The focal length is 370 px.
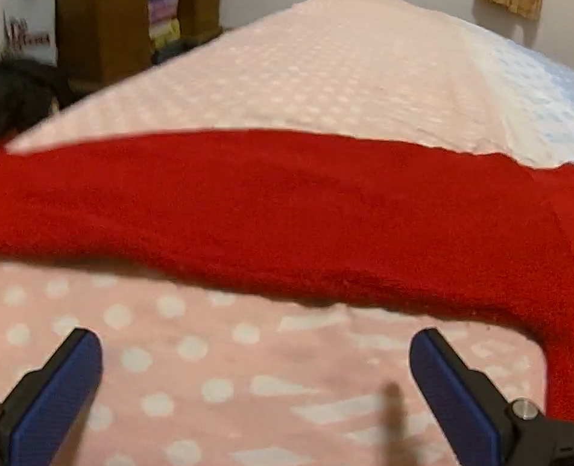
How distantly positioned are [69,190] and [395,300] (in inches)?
6.05

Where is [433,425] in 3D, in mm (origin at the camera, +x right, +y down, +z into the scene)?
(54, 69, 113)

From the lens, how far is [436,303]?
150 mm

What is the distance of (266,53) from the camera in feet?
1.201

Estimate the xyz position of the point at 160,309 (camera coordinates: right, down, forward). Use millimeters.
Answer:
(-47, 29, 130)

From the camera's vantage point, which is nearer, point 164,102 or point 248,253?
point 248,253

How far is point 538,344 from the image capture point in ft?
0.486

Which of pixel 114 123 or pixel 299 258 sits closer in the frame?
pixel 299 258

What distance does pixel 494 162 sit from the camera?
0.259m

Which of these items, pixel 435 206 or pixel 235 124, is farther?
pixel 235 124

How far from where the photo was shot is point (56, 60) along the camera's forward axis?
1.228 m

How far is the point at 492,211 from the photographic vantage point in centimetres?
20.4

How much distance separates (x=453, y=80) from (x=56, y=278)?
47.7 cm

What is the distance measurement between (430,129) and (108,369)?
0.947 feet

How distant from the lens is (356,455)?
10.3cm

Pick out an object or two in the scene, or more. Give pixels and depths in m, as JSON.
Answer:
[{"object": "red knitted sweater", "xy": [323, 225], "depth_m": 0.162}, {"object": "pink dotted blanket", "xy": [203, 447], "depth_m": 0.097}]

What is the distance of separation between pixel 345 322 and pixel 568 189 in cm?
27.8

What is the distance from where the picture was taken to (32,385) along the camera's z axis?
2.66 inches
